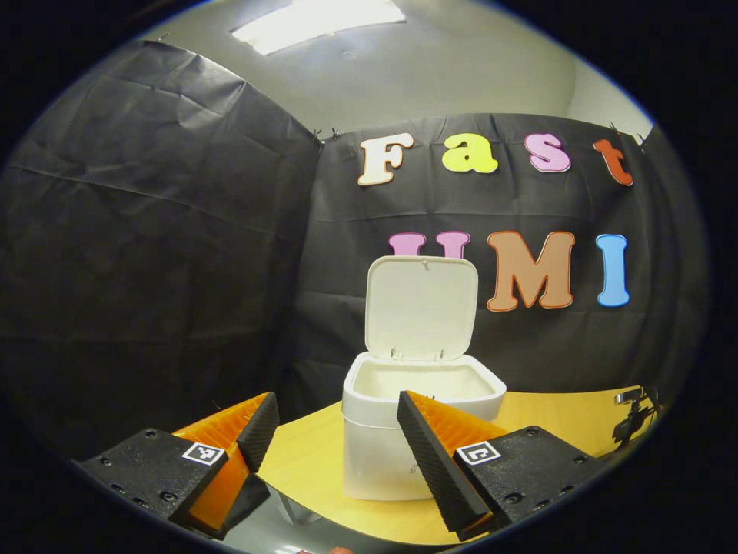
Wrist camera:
[request] Depth of the spot at <255, 171> from the viewer? Tell me briefly.
[reply] The spot at <255, 171> sits about 69.8 centimeters away.
[request] How far from the camera would you say the spot at <420, 266> is? Tell me briefly.
[reply] Somewhere near 38.5 centimeters.
[request] What's the distance from my viewpoint to the spot at <475, 362>? Tell me briefly.
[reply] I'd estimate 35.1 centimeters.
